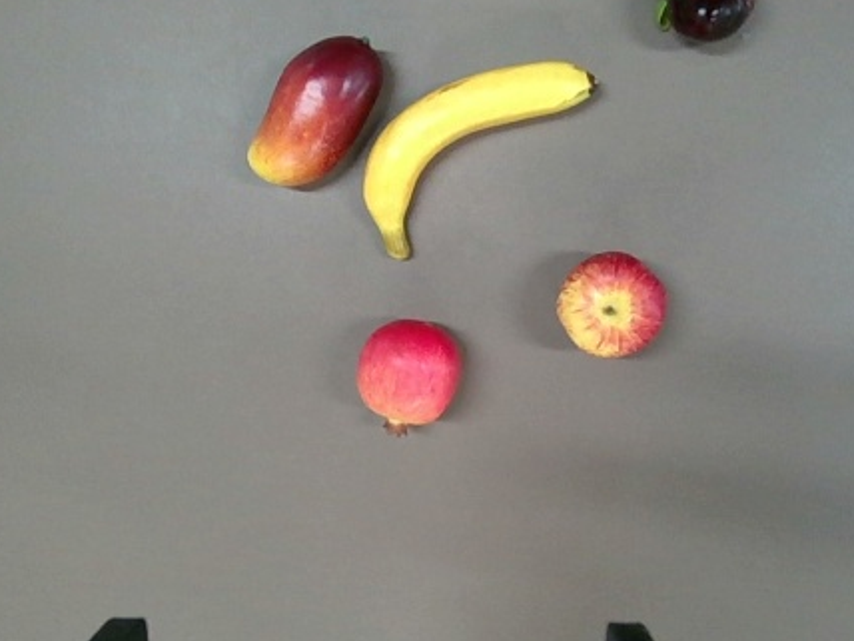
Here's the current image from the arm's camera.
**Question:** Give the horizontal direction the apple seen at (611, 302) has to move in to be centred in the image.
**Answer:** left

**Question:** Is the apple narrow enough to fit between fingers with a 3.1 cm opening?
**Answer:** no

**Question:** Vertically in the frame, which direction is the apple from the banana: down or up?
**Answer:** down

